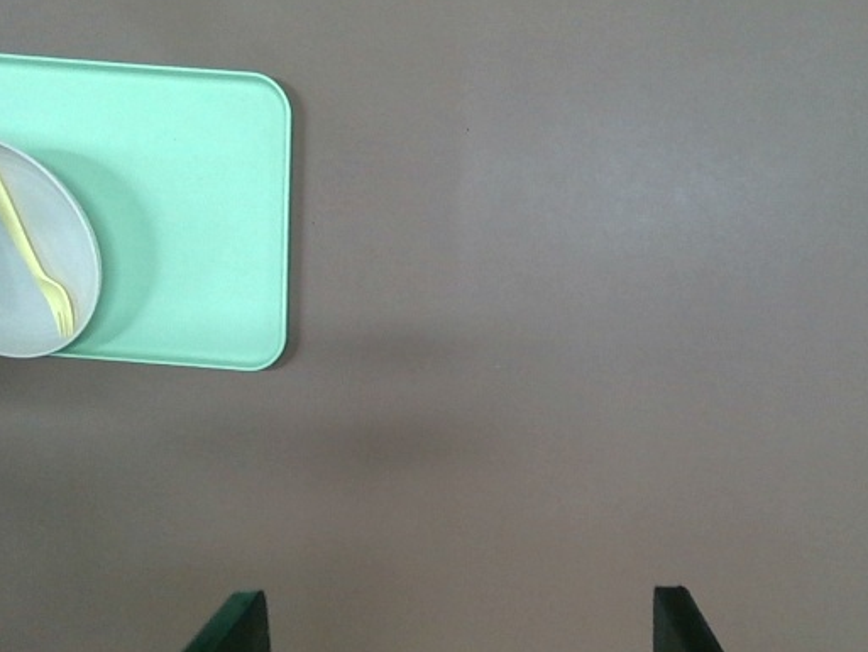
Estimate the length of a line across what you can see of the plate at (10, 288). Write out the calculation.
True size ≈ 17.9 cm
Edge pixels: (31, 158), (31, 356)
Apparent size = 356 - 158 = 198 px
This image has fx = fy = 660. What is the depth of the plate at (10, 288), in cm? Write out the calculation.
Distance = focal length · true size / apparent size = 660 · 17.9 / 198 = 59.7 cm
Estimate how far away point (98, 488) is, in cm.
64.6
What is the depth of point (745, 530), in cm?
63.6
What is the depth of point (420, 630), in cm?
66.4
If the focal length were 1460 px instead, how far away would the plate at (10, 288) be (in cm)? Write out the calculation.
Distance = focal length · true size / apparent size = 1460 · 17.9 / 198 = 132.0 cm
